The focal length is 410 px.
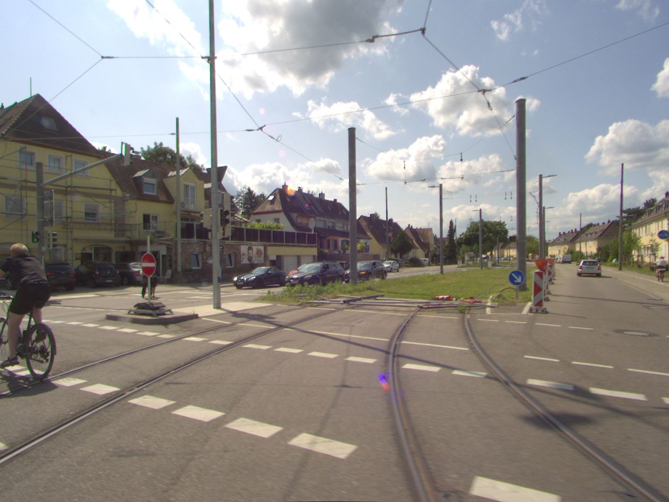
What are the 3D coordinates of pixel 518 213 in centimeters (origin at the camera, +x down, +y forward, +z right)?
(-164, 1918, 852)

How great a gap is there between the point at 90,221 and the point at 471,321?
28556mm

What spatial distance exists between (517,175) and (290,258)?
25.7 meters

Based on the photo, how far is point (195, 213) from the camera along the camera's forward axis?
33494 mm

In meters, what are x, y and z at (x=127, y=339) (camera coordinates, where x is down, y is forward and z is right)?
(1.66, 7.93, -4.03)

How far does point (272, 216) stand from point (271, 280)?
2883cm

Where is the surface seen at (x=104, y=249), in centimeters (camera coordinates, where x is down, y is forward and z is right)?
(-14, 3316, -1865)

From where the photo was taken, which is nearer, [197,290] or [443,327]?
[443,327]

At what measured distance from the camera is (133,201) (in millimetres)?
32134

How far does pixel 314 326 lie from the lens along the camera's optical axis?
9659mm

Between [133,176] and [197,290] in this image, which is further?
[133,176]

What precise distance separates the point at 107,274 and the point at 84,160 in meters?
9.68

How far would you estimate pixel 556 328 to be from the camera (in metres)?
9.58

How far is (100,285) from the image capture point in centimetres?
2519

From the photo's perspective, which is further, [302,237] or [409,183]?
[302,237]

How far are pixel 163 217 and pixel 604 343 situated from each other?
33.2 metres

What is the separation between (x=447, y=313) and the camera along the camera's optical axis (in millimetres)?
12150

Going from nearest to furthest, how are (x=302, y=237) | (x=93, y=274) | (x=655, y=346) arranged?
(x=655, y=346)
(x=93, y=274)
(x=302, y=237)

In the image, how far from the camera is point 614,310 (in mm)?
13386

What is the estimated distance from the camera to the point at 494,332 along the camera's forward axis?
9.06 m

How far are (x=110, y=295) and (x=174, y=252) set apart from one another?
922 centimetres

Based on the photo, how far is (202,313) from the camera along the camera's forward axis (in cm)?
1162

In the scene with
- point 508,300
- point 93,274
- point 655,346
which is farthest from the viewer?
point 93,274
